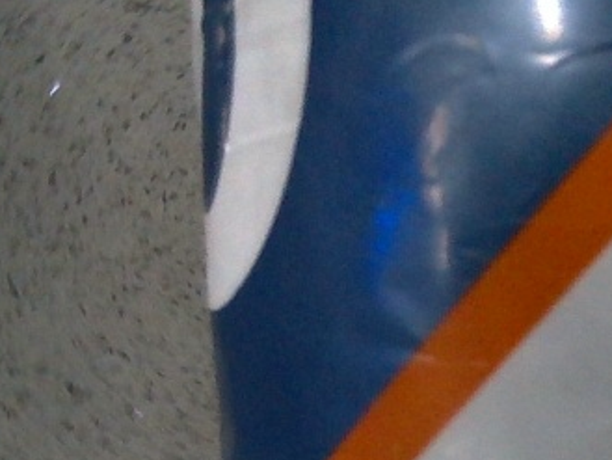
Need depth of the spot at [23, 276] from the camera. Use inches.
About 7.2 inches.
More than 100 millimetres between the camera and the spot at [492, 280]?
No.
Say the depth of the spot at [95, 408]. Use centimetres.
About 18.7 centimetres.
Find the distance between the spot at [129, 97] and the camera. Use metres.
About 0.200 metres.
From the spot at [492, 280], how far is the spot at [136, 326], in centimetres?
About 14.3 centimetres.
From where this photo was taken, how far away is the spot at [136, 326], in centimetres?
About 19.4 centimetres.
